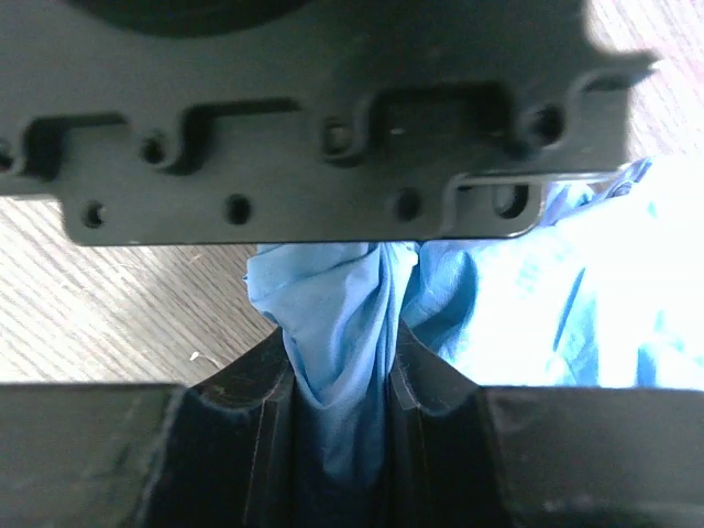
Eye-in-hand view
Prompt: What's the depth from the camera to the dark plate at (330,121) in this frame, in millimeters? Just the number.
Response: 43

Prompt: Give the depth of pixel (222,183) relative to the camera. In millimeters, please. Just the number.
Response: 50

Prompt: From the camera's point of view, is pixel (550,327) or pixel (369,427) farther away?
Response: pixel (550,327)

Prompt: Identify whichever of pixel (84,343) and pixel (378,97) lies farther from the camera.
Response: pixel (84,343)

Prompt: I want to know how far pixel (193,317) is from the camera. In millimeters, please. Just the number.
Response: 140

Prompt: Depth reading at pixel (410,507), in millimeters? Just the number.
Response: 71

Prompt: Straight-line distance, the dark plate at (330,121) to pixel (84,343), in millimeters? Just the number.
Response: 124

